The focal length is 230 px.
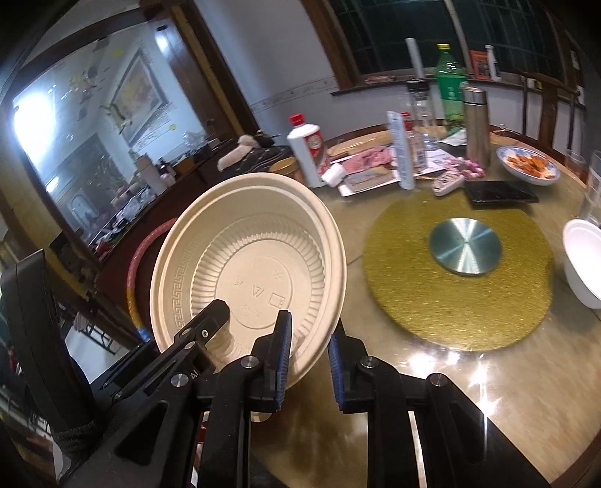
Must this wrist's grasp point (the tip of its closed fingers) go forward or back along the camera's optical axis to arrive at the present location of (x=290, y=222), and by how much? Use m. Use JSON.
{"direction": "forward", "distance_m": 0.034}

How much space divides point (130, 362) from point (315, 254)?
15.7 centimetres

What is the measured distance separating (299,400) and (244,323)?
165 millimetres

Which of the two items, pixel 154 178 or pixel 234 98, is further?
pixel 234 98

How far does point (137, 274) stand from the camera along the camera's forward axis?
37.27 inches

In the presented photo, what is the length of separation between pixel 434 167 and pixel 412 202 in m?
0.15

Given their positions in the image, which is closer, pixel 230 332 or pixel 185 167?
pixel 230 332

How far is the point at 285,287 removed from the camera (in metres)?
0.16

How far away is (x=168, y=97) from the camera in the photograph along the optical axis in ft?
3.62

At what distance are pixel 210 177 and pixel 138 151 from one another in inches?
20.54

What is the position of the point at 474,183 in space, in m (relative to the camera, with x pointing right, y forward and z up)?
(0.332, 0.353, 0.148)

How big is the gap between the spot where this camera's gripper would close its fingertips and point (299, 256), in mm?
52

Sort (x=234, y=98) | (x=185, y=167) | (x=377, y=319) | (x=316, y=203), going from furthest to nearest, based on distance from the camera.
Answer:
(x=234, y=98) > (x=185, y=167) > (x=377, y=319) > (x=316, y=203)

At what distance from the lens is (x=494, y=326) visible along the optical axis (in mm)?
201

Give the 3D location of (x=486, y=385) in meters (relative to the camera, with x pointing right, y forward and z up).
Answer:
(0.209, 0.176, -0.148)

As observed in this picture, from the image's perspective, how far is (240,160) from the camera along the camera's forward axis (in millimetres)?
663

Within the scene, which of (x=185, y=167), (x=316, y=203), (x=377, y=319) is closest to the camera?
(x=316, y=203)

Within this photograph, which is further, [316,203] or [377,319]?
[377,319]

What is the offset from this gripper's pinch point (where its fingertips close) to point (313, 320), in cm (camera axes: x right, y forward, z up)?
(0.3, 1.6, -0.3)

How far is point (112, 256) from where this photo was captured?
2.830ft

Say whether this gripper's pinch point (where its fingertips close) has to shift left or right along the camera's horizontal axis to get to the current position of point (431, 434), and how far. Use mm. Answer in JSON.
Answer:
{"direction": "right", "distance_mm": 38}

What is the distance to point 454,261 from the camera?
281 mm

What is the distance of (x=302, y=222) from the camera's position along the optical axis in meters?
0.15

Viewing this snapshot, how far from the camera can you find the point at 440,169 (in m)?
0.44

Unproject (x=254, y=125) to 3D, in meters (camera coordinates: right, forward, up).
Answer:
(-0.409, 1.574, 1.042)

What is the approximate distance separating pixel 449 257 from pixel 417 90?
44.6 centimetres

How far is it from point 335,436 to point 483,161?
0.60 m
